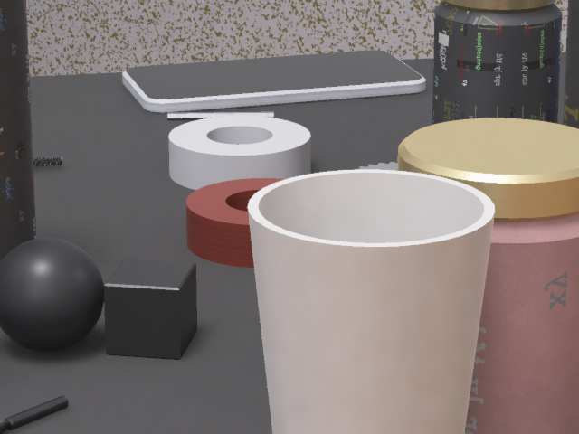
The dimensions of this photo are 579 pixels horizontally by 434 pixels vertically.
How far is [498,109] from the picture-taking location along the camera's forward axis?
0.93 m

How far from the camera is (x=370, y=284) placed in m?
0.54

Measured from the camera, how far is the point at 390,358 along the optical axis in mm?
554

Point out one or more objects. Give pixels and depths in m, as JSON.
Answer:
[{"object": "block", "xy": [150, 309], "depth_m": 0.741}]

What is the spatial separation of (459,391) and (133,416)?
164 millimetres

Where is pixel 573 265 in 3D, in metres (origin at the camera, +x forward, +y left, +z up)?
(0.607, -0.086, -0.015)

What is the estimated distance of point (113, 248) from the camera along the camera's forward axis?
0.87 meters

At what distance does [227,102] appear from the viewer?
1076 millimetres

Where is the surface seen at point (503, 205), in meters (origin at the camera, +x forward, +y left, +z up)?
(0.599, -0.064, 0.003)

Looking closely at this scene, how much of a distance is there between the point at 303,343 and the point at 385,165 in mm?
373

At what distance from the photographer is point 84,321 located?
0.74 metres

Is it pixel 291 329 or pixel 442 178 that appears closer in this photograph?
pixel 291 329

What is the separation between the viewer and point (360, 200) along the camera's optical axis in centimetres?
60.6

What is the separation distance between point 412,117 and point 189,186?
0.547 ft

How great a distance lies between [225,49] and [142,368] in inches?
125.02

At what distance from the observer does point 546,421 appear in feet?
2.04

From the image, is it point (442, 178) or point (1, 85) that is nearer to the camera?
point (442, 178)

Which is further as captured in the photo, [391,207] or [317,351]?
[391,207]
